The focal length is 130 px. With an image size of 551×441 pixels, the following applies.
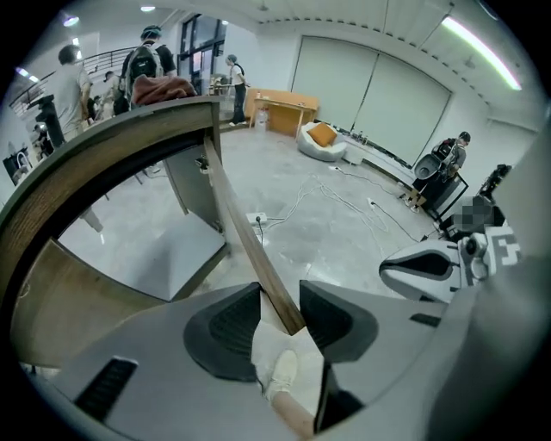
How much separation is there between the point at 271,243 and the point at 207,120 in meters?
0.79

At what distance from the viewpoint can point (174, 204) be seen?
91.4 cm

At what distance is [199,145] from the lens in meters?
0.24

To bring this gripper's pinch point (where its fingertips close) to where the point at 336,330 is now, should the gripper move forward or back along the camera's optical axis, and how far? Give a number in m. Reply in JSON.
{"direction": "back", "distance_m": 0.056}

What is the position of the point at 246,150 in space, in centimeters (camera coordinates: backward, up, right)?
(-172.5, 94.1, -43.9)

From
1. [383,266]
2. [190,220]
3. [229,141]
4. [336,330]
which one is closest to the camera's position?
[336,330]

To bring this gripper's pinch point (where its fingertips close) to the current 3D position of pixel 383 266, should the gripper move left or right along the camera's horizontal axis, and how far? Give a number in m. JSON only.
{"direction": "right", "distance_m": 0.117}

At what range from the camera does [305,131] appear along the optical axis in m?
1.78

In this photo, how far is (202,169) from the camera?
0.29 meters

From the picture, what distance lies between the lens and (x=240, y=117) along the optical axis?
238.2 centimetres

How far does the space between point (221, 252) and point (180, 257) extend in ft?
0.63

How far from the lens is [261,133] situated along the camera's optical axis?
7.472 feet

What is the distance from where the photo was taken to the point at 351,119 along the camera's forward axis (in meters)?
2.26

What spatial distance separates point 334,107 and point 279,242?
127.32 inches

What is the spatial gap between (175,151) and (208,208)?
29.6 cm

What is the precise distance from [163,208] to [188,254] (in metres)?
0.70

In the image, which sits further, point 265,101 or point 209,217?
point 265,101

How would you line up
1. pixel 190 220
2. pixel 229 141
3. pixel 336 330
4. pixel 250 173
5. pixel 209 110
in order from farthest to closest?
1. pixel 229 141
2. pixel 250 173
3. pixel 190 220
4. pixel 209 110
5. pixel 336 330

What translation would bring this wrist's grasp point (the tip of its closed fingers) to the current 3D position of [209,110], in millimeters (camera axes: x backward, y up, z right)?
(-97, 272, -149)

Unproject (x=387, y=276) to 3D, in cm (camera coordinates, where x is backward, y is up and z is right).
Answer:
(-10.9, -6.7, 12.3)

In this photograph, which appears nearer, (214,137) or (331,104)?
(214,137)

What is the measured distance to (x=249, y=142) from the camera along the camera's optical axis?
191.6 centimetres

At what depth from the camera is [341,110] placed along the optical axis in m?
2.25

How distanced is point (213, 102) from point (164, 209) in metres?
1.05

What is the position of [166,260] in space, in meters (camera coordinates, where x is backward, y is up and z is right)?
(-0.458, -0.204, -0.496)

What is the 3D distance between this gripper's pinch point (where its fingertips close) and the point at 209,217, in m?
0.55
